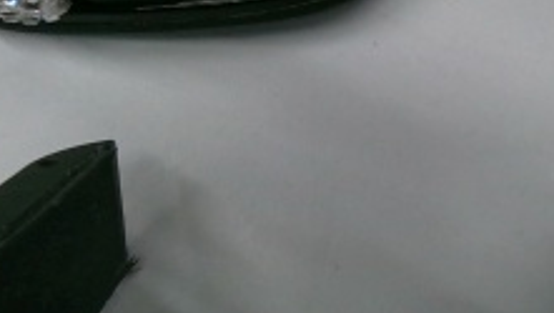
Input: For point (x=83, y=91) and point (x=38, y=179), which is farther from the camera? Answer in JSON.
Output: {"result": "point (x=83, y=91)"}
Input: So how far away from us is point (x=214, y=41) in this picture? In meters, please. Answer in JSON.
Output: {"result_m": 0.124}
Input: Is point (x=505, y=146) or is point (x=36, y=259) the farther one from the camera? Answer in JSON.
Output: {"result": "point (x=505, y=146)"}
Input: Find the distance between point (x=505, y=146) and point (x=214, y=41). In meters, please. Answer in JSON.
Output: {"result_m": 0.067}
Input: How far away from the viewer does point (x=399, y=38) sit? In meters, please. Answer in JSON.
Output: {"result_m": 0.121}
